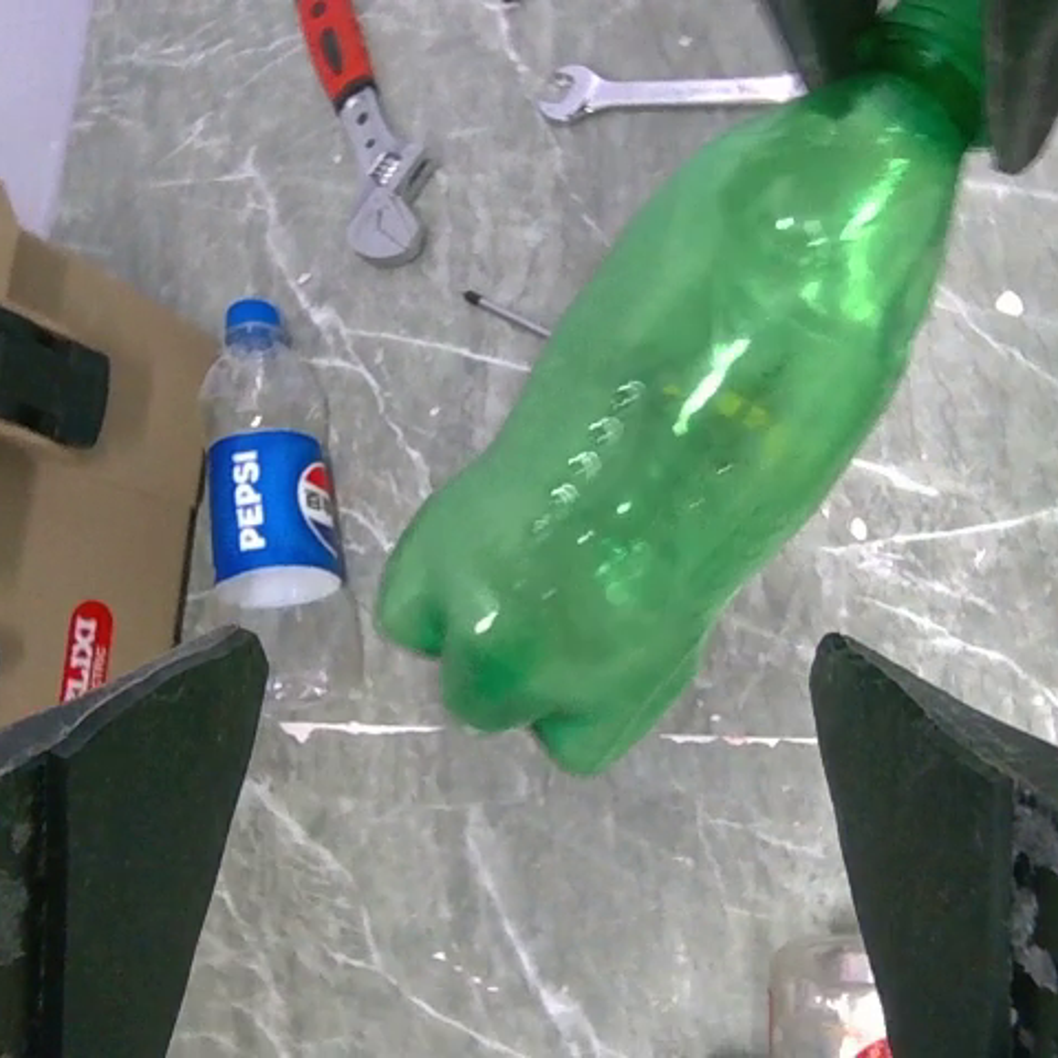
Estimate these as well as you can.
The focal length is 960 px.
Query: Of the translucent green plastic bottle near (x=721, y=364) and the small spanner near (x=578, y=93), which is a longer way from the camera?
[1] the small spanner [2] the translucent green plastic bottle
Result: 1
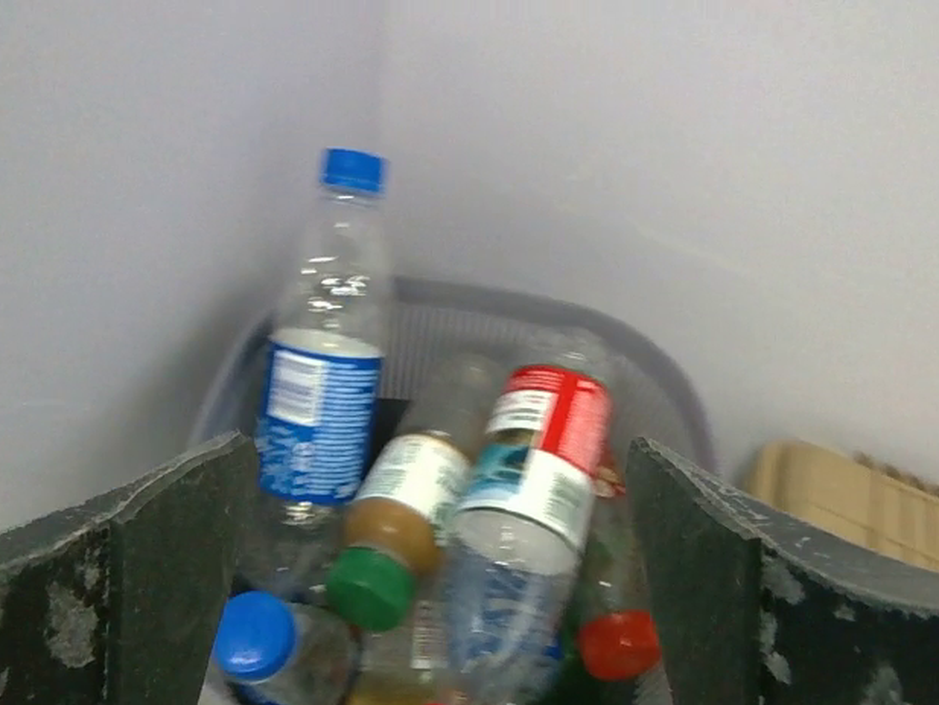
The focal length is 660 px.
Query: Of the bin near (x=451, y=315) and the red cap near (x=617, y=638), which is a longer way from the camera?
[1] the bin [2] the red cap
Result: 1
